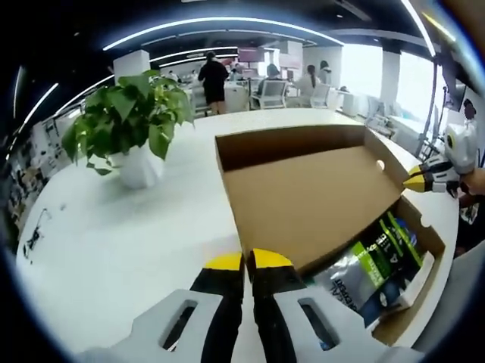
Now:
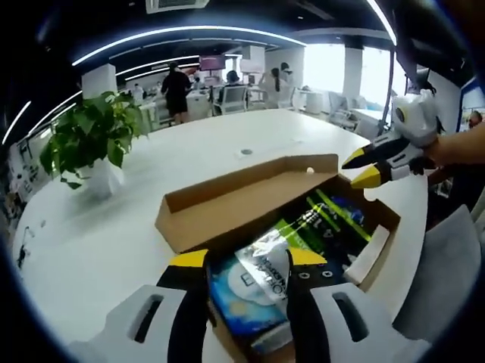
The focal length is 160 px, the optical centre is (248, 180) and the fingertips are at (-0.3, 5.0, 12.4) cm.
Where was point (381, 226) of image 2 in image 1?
[429, 252]
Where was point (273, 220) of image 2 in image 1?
[351, 242]
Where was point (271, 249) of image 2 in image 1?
[347, 273]
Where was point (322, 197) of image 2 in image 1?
[391, 219]
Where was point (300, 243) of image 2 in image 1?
[372, 267]
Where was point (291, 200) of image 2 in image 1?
[370, 224]
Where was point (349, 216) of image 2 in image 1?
[409, 241]
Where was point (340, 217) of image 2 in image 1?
[404, 242]
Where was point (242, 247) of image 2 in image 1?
[322, 271]
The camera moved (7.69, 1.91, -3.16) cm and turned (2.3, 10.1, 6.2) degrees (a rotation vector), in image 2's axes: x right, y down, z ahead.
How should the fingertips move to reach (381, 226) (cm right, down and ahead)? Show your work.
Match in image 1: (429, 252)
Lens distortion: too large to triangulate
Depth ≈ 18.6 cm
Right of the camera ≈ 21.8 cm
Down from the camera ≈ 7.6 cm
From the fingertips = (right, down, depth) - fingertips = (21.8, 7.6, 18.6) - (-0.3, 5.0, 12.4) = (22.1, 2.6, 6.2) cm
Between the fingers? no
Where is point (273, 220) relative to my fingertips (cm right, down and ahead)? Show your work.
Match in image 1: (351, 242)
Lens distortion: too large to triangulate
Depth ≈ 21.2 cm
Right of the camera ≈ 3.4 cm
Down from the camera ≈ 5.5 cm
From the fingertips = (right, down, depth) - fingertips = (3.4, 5.5, 21.2) - (-0.3, 5.0, 12.4) = (3.7, 0.5, 8.8) cm
Between the fingers? no
